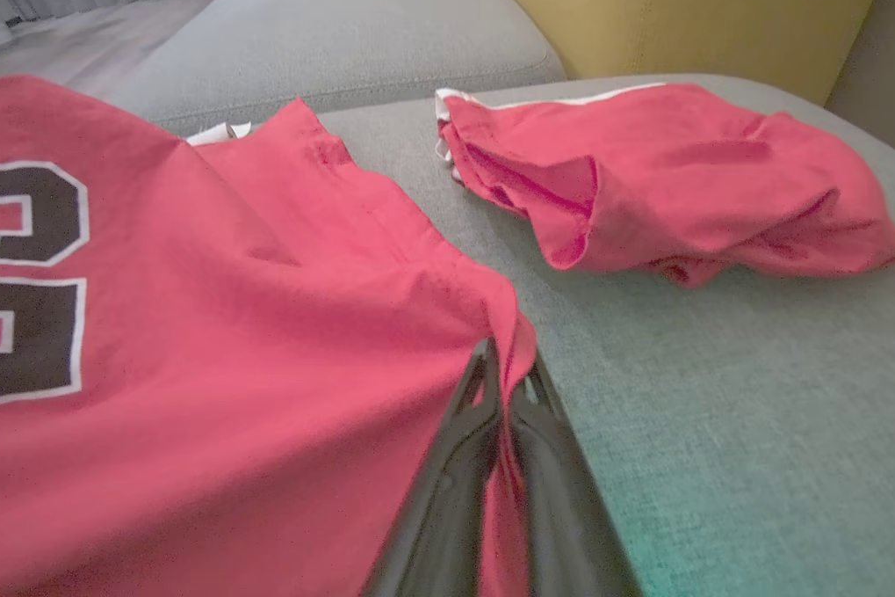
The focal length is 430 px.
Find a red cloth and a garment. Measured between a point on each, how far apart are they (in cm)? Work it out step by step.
Red cloth: pixel (677, 185), depth: about 14.9 cm
Garment: pixel (193, 402), depth: about 12.7 cm
Offset across the image: about 16.8 cm
Depth offset = 14.9 - 12.7 = 2.2 cm
Straight-line distance = sqrt(offset across the image^2 + depth offset^2) = sqrt(16.8^2 + 2.2^2) = 16.9 cm
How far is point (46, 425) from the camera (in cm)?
12.1
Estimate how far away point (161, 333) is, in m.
0.146
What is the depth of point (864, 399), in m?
0.137
